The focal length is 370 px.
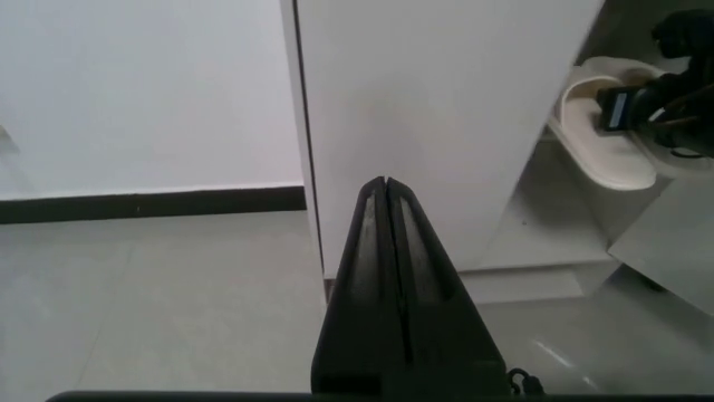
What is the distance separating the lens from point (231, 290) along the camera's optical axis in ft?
1.934

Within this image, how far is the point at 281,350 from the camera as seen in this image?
535 mm

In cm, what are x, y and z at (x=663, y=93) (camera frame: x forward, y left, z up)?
(30.7, -26.6, 9.6)

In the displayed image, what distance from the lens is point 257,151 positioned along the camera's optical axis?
1.921 feet

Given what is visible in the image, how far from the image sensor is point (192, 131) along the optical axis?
0.552 metres

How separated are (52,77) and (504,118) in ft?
1.852

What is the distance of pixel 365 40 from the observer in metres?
0.247

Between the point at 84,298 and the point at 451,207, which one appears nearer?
the point at 451,207

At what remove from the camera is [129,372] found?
0.513 meters

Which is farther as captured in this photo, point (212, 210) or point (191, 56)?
point (212, 210)

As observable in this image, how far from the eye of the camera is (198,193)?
2.065ft

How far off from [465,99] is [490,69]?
0.028m

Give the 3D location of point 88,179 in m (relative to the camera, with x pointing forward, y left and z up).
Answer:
(0.603, 0.439, 0.043)

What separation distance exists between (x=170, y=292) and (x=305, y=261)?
22.0 cm

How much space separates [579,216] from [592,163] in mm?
252

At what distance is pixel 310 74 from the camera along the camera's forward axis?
0.261m

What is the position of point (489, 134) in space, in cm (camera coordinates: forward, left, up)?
(31.5, -11.8, 6.1)

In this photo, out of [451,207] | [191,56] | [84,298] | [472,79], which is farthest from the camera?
[84,298]

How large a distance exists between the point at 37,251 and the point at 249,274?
37.5 centimetres

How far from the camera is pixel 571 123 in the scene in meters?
0.348

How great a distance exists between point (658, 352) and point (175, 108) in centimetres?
81.5

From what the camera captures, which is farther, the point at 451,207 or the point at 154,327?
the point at 154,327

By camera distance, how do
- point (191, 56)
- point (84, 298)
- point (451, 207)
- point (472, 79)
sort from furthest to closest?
point (84, 298)
point (191, 56)
point (451, 207)
point (472, 79)
